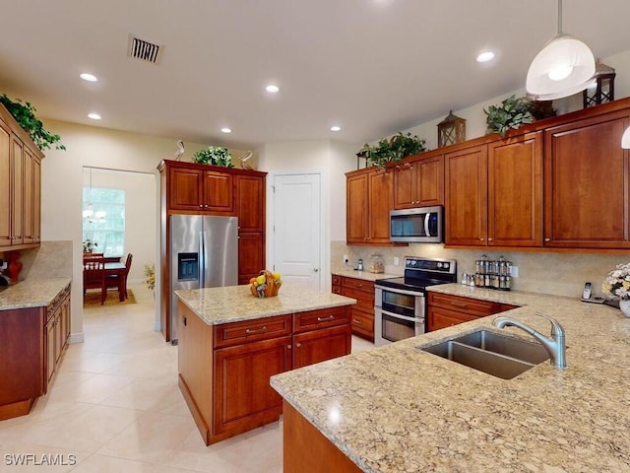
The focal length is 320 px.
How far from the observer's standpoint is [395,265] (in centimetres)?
451

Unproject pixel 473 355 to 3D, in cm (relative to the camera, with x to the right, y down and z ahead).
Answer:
(82, 61, 163)

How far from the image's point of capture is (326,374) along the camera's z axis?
3.98 ft

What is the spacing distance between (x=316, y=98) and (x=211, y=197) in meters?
2.06

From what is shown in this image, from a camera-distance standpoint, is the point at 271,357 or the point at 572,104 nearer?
the point at 271,357

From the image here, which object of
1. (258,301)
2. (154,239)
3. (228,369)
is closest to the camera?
(228,369)

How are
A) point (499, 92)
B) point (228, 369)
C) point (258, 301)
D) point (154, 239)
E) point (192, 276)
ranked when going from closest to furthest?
point (228, 369)
point (258, 301)
point (499, 92)
point (192, 276)
point (154, 239)

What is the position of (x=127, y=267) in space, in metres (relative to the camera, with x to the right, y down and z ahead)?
(-3.89, 0.64, 6.56)

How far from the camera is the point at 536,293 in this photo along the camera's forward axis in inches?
118

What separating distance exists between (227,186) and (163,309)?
1940 mm

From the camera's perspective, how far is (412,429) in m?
0.86

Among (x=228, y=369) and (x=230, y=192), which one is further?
(x=230, y=192)

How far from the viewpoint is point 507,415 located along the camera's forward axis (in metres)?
0.93

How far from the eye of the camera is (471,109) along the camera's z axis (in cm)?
357

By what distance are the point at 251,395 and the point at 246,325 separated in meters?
0.52

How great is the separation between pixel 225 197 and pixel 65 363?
2.69 meters

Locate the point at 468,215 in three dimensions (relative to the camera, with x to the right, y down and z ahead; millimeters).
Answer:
(1567, -217, 3240)

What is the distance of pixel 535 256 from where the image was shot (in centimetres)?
302

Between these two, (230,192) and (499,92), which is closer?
(499,92)

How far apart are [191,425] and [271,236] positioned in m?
2.92

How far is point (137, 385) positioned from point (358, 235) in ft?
10.5

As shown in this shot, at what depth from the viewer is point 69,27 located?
2217mm

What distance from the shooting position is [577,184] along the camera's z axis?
247cm
